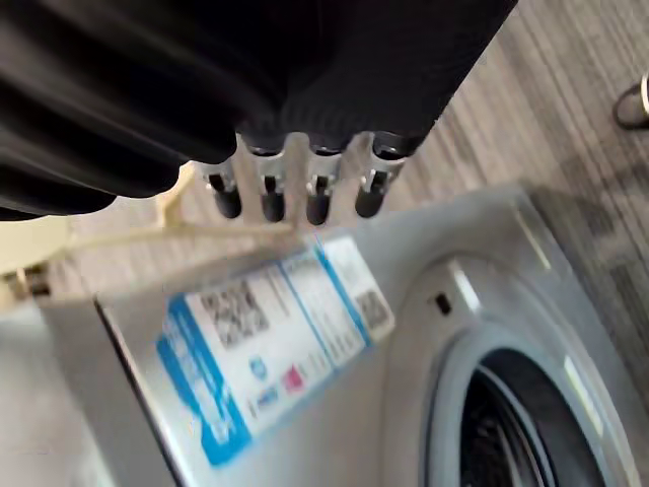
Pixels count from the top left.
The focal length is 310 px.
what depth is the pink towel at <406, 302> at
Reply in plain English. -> I can't tell, because I don't see any pink towel.
